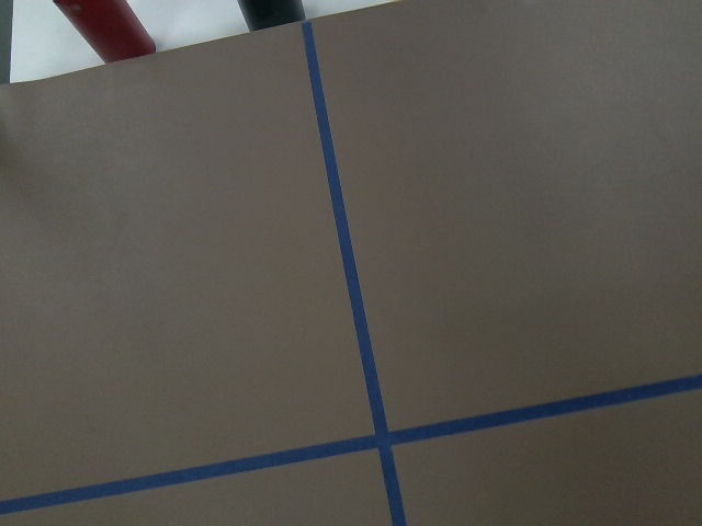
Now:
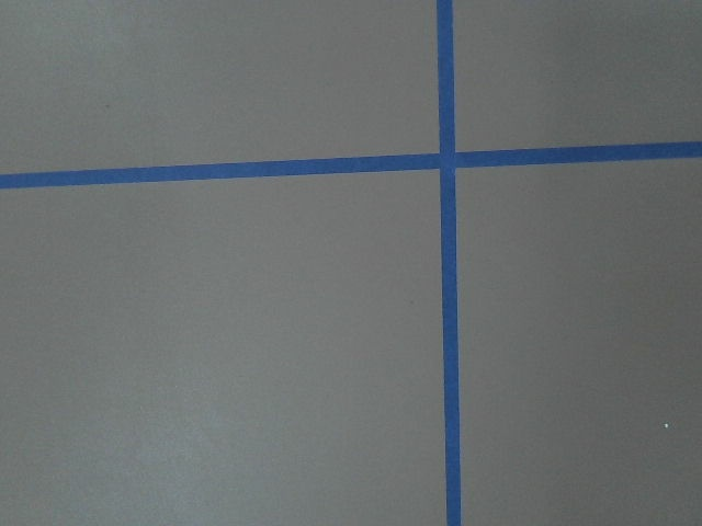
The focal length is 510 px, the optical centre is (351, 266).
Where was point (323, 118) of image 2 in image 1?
[275, 417]
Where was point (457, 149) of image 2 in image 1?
[389, 429]
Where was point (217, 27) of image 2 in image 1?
[186, 355]
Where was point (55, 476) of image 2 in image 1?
out of view
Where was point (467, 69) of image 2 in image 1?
[386, 362]
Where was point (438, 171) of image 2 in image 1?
[376, 450]
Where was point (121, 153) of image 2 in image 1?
[104, 470]
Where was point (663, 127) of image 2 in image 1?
[552, 388]
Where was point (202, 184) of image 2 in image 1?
[174, 489]
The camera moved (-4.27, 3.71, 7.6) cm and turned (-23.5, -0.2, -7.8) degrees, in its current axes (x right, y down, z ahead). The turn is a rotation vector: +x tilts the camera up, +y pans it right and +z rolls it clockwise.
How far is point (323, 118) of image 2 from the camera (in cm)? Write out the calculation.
Same point in image 1: (275, 417)
Lens distortion: small
Corrected for the turn = (275, 417) rotated by (23.5, 0.2, 7.8) degrees = (274, 193)
Shift in y = 193 - 118 = 75 px
Pixels from centre = 193 - 266 = -73 px
Depth = (focal length * move down - pixels from centre * move ahead) / shift = (510 * 3.71 - (-73) * 7.6) / 75 = (1892.1 - (-554.8)) / 75 = 2446.9 / 75 = 32.6 cm
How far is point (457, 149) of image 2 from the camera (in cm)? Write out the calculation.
Same point in image 1: (389, 429)
Lens distortion: small
Corrected for the turn = (389, 429) rotated by (23.5, 0.2, 7.8) degrees = (382, 219)
Shift in x = 382 - 457 = -75 px
Pixels from centre = 382 - 351 = 31 px
Depth = (focal length * move right - pixels from centre * move ahead) / shift = (510 * (-4.27) - 31 * 7.6) / (-75) = (-2177.7 - 235.6) / (-75) = -2413.3 / (-75) = 32.2 cm
